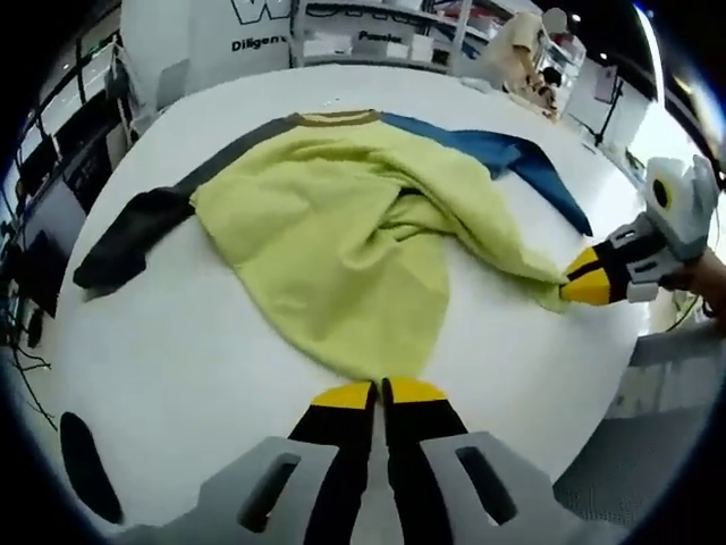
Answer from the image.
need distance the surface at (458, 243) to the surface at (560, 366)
13.0cm.
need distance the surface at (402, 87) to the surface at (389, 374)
65.4cm.
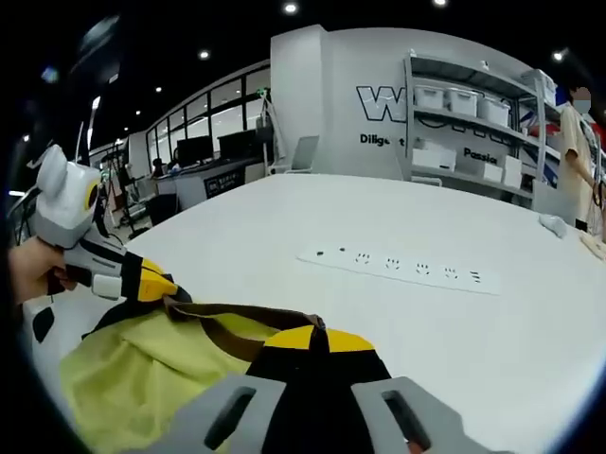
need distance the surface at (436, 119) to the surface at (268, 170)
209.2cm.
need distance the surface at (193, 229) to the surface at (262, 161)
212.8cm.
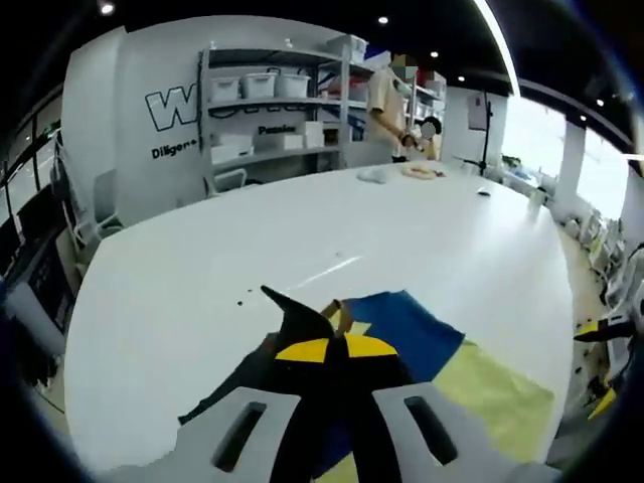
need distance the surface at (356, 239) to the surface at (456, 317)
28.7cm.
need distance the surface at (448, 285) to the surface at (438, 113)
470.5cm.
